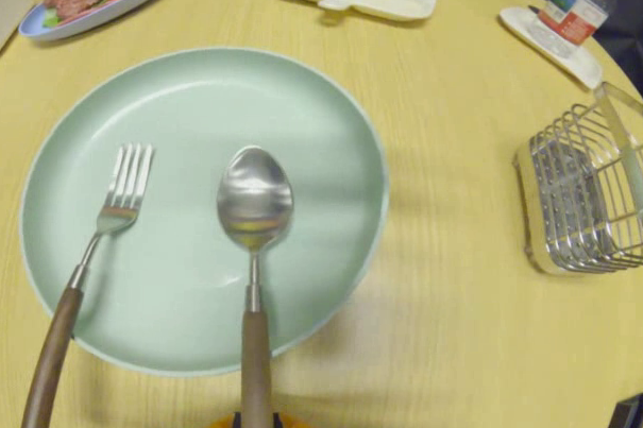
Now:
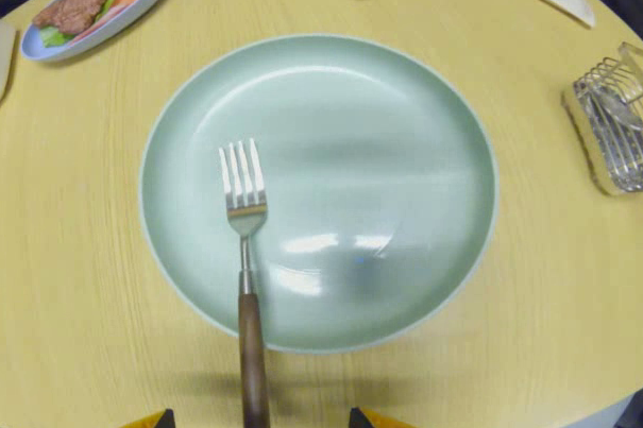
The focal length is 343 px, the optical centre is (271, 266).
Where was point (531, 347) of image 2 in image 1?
[399, 421]
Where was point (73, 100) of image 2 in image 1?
[36, 79]
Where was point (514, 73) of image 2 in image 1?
[468, 123]
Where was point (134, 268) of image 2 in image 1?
[15, 246]
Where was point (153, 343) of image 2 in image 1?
[10, 322]
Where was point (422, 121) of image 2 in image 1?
[329, 152]
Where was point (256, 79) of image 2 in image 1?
[182, 87]
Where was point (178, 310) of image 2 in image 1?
[36, 296]
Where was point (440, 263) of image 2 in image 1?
[295, 305]
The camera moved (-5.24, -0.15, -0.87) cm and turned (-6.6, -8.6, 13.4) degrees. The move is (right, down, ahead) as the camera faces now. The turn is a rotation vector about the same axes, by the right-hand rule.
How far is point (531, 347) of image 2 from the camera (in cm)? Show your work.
Same point in image 1: (399, 421)
Lens distortion: too large to triangulate
Estimated depth ~ 16.1 cm
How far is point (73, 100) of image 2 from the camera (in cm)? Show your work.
Same point in image 1: (36, 79)
Lens distortion: too large to triangulate
Estimated depth ~ 23.0 cm
